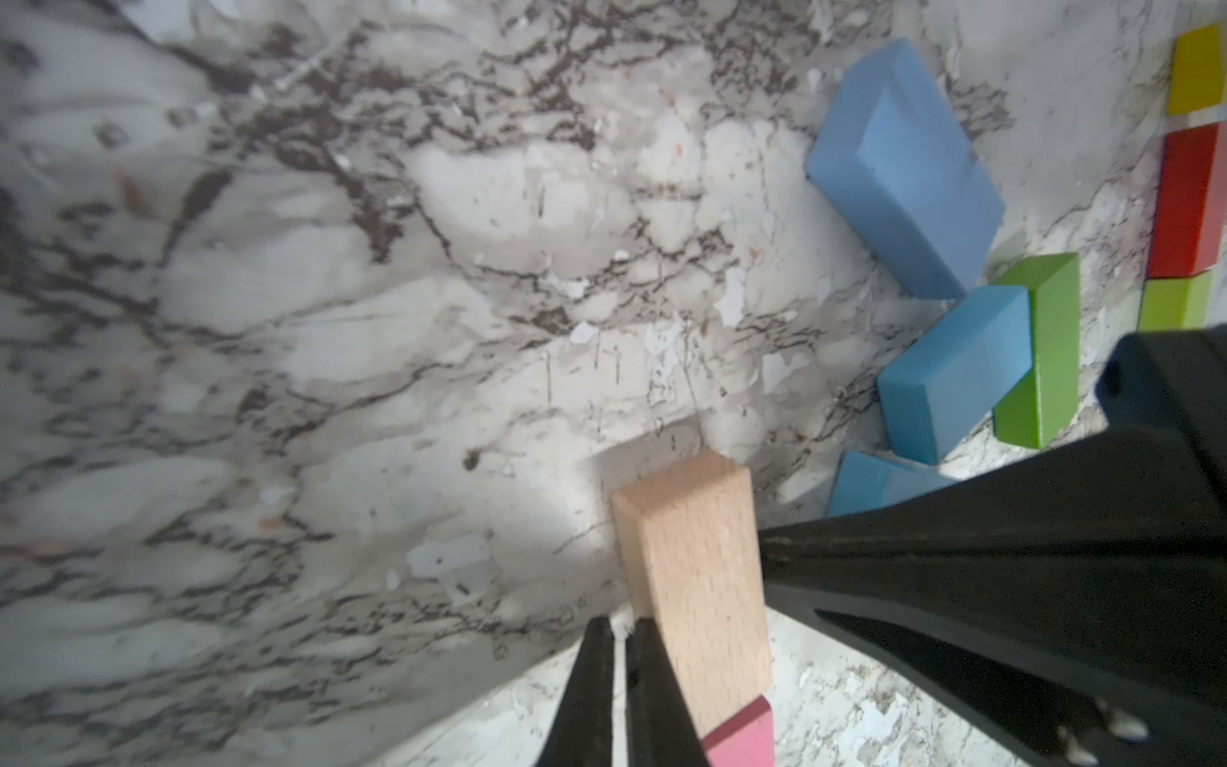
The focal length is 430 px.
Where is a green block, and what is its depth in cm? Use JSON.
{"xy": [1037, 408], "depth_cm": 15.3}
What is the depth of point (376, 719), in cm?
8.5
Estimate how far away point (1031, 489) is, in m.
0.07
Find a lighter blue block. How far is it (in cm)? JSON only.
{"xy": [892, 163], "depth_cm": 10.0}
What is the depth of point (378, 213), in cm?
7.1
